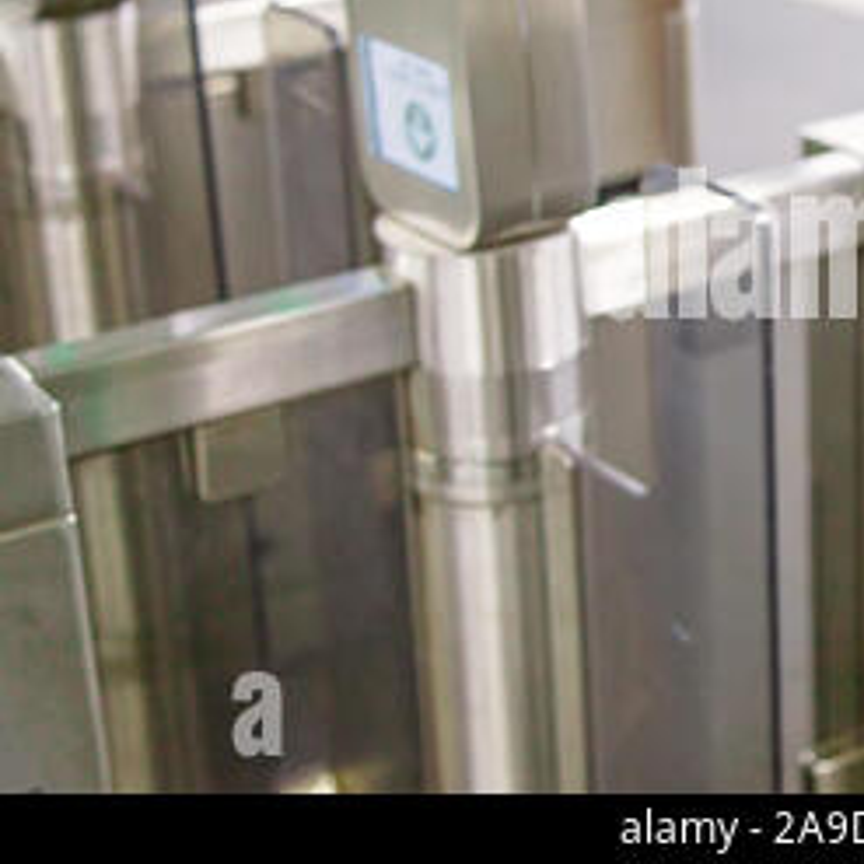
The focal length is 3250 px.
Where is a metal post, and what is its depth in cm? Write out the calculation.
Pixel: (498, 508)
Edges: (484, 250), (505, 788)
Apparent size = sqrt((505 - 484)^2 + (788 - 250)^2) = 538 px
True size ≈ 42.2 cm
Depth = focal length * true size / apparent size = 3250 * 42.2 / 538 = 254.9 cm
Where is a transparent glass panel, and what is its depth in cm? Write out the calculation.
Pixel: (683, 543)
Edges: (676, 788), (746, 222)
Apparent size = sqrt((746 - 676)^2 + (788 - 222)^2) = 570 px
True size ≈ 46.6 cm
Depth = focal length * true size / apparent size = 3250 * 46.6 / 570 = 265.7 cm
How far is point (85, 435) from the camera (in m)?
2.324
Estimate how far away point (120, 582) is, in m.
2.443
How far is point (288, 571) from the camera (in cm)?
253.4
